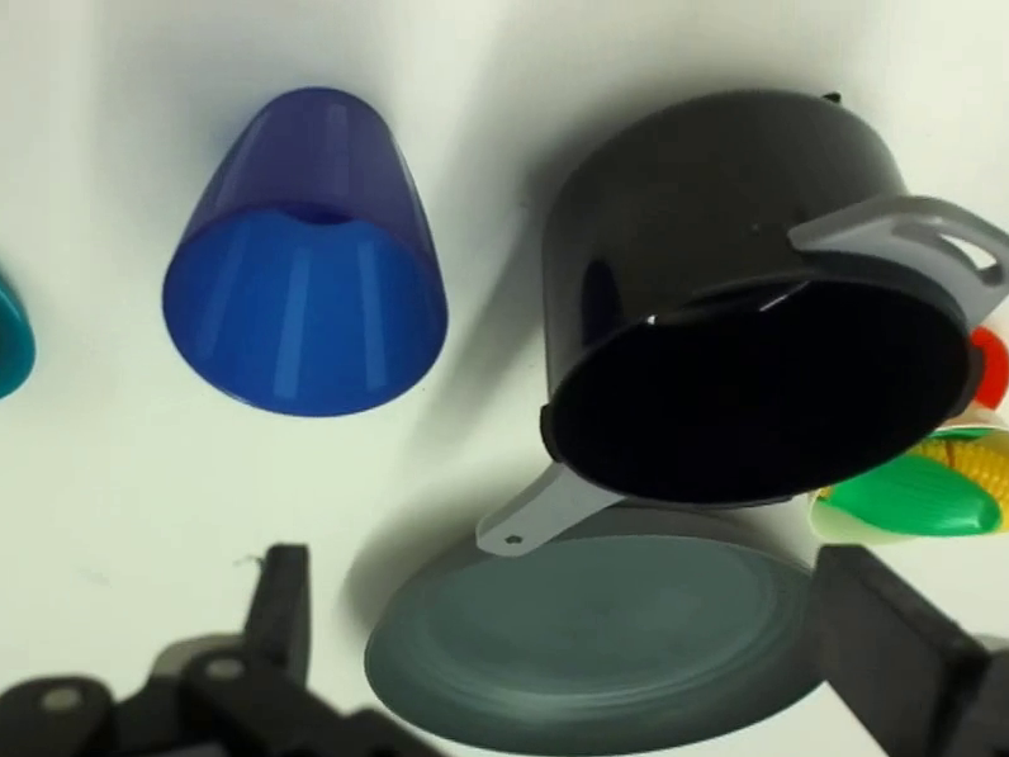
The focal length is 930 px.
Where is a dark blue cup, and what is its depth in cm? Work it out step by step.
Location: (337, 337)
Edge pixels: (254, 117), (335, 414)
Size in the image = sqrt((335 - 254)^2 + (414 - 117)^2) = 308 px
Physical size ≈ 8.8 cm
Distance from the camera = focal length * physical size / size in the image = 930 * 8.8 / 308 = 26.6 cm
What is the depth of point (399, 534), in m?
0.47
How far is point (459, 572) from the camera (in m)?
0.45
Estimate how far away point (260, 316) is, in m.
0.25
